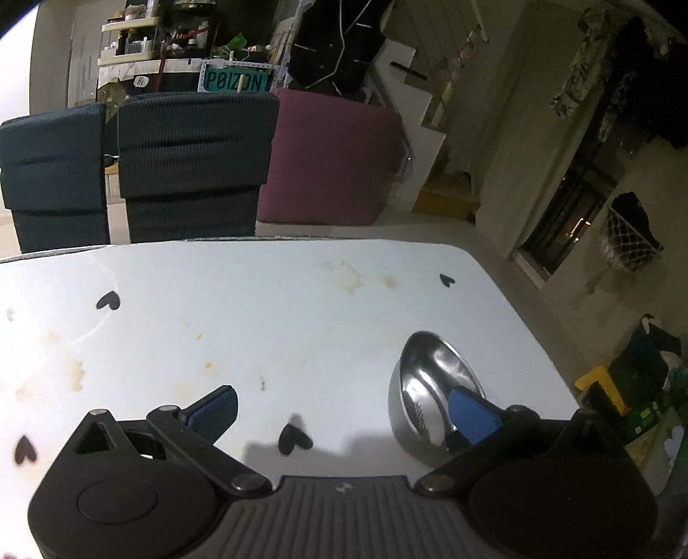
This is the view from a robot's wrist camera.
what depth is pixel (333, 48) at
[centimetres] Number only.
120.3
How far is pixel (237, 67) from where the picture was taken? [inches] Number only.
47.4
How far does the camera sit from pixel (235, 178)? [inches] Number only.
28.4
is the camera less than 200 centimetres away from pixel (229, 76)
yes
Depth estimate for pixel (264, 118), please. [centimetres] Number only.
63.9
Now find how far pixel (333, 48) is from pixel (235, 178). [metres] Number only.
1.127
